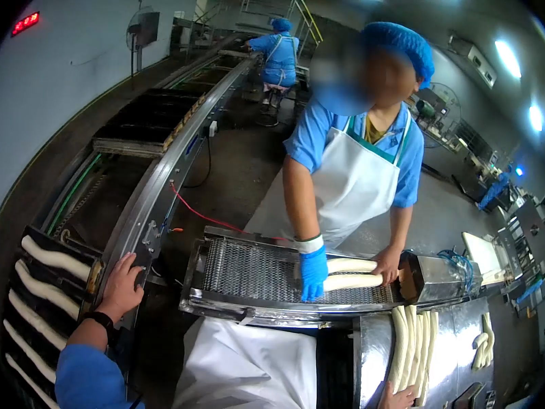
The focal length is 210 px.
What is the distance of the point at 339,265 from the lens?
68.0 cm

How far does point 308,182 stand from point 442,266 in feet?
2.245

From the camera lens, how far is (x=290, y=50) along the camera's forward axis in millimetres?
2079

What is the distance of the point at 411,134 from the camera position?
51.4cm

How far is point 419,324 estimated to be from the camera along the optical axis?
20.81 inches

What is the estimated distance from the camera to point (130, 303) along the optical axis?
0.413 meters

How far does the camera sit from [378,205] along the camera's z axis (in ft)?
1.957

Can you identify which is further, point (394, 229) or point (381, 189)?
point (394, 229)

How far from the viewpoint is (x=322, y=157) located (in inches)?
21.27

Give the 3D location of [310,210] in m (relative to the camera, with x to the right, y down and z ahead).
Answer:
(0.098, 0.017, 0.540)

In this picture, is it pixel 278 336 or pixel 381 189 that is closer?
pixel 381 189

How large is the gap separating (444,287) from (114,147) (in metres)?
1.494

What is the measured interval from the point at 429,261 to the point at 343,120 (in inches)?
24.21

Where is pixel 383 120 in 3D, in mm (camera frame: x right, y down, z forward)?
(307, -234, 490)

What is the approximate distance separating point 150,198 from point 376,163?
27.39 inches

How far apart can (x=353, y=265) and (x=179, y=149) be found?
80.9 cm

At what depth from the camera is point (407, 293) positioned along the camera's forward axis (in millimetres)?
604

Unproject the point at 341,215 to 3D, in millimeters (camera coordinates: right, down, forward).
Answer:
(216, 33, 636)

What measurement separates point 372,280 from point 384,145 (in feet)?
1.453

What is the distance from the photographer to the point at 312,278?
52.8 centimetres
